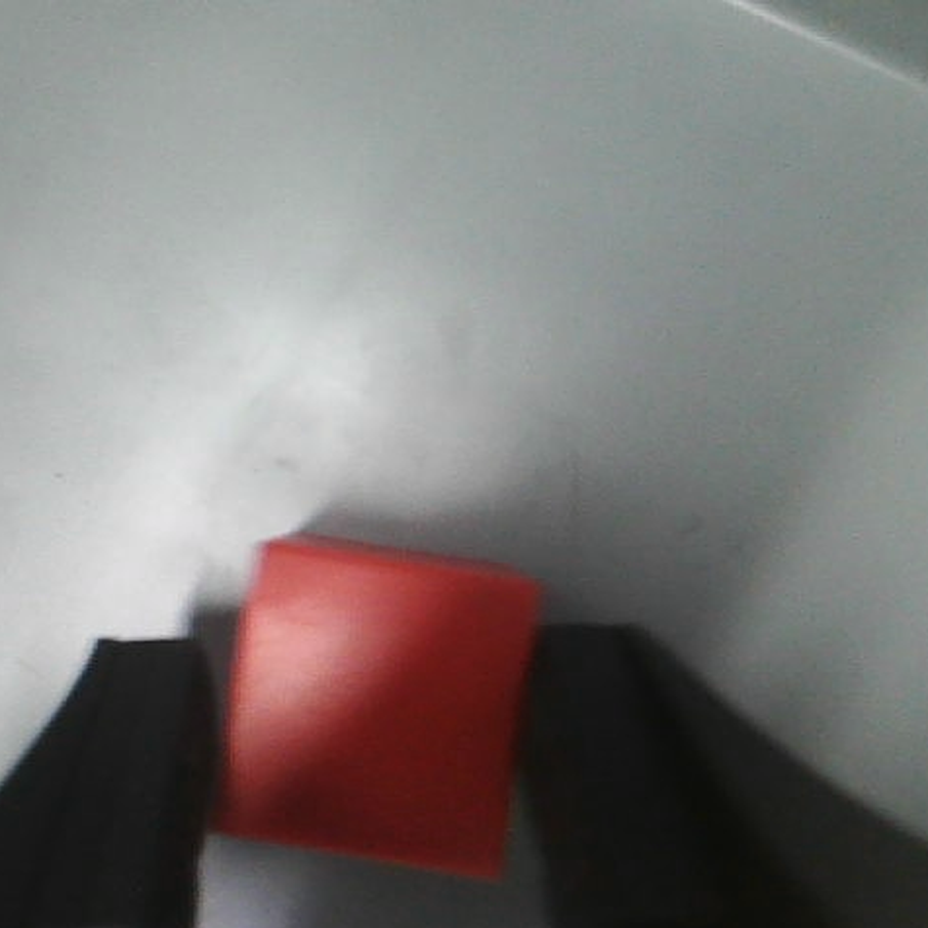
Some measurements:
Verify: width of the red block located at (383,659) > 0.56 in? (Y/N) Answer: Y
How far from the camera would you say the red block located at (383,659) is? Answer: 0.110 m or so.
